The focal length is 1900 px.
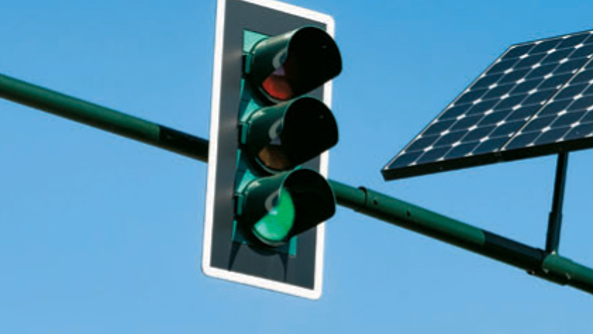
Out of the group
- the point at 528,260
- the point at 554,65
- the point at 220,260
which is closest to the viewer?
the point at 220,260

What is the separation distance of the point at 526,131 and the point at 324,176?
263 cm

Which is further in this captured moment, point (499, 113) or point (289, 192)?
point (499, 113)

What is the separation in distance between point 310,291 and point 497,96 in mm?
3688

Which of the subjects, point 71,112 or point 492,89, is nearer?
point 71,112

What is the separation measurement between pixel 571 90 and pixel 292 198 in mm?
3533

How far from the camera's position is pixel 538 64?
1250 cm

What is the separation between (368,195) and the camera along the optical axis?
9449 millimetres

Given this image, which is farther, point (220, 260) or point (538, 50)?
point (538, 50)

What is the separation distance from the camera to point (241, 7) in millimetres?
8577

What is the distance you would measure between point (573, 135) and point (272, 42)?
2706 millimetres

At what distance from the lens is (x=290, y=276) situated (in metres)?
8.63

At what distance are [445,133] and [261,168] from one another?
342 centimetres

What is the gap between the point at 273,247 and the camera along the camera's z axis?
27.8ft

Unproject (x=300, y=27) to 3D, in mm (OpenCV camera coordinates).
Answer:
(19, -636, 8682)

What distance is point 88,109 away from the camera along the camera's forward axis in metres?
8.55

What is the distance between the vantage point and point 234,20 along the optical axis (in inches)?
336

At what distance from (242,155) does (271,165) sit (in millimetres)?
137

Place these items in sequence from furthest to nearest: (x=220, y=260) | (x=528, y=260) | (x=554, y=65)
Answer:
(x=554, y=65) → (x=528, y=260) → (x=220, y=260)

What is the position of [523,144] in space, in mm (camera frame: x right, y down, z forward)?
(1285, -127, 10844)

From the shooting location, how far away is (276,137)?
27.7 ft

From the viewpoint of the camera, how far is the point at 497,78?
12.6 m

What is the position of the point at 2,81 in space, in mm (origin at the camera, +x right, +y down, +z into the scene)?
(-1291, -377, 8286)
